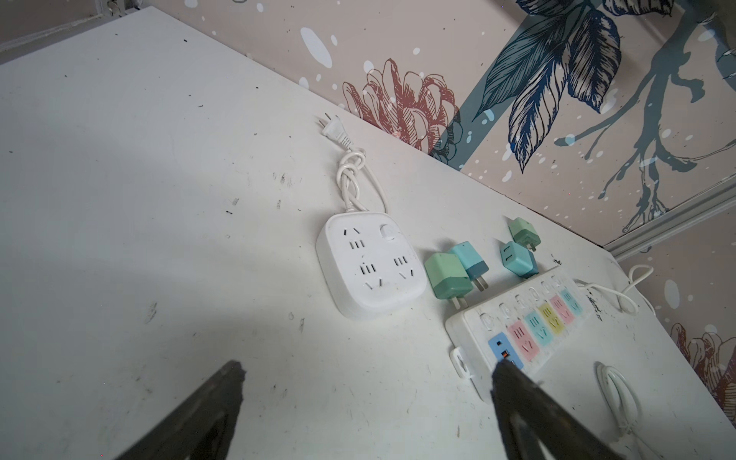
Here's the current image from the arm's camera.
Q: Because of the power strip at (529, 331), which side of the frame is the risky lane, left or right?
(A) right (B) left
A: (A)
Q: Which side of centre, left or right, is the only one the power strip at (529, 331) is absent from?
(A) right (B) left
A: (B)
